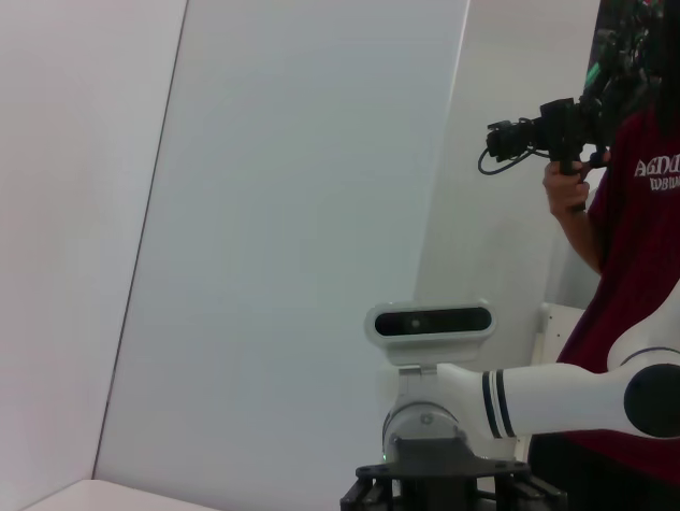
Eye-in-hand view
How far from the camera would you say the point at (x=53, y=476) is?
753 millimetres

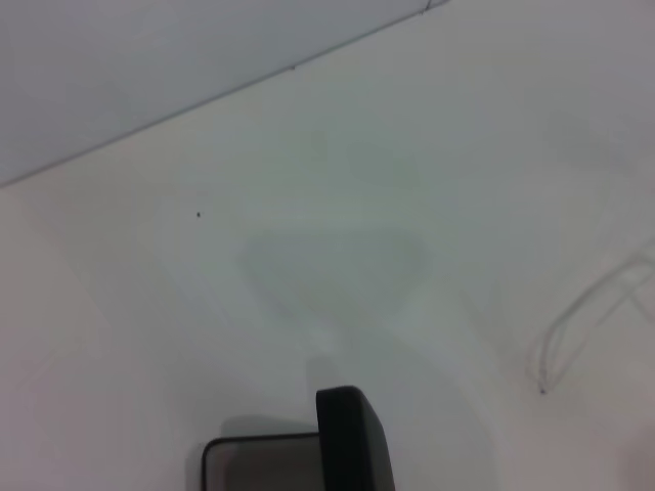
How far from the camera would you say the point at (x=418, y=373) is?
334 millimetres

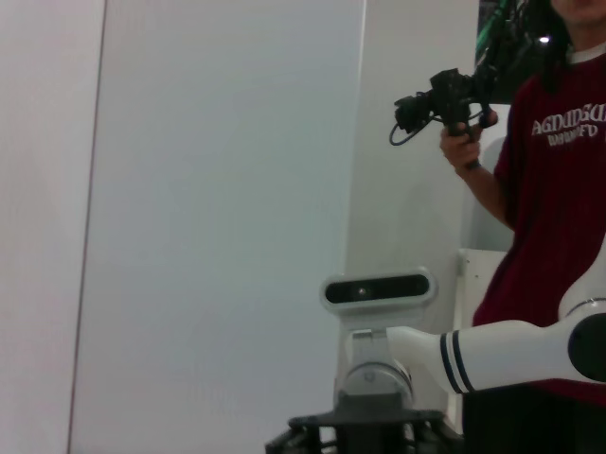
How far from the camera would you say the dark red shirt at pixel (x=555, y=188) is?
1009 millimetres

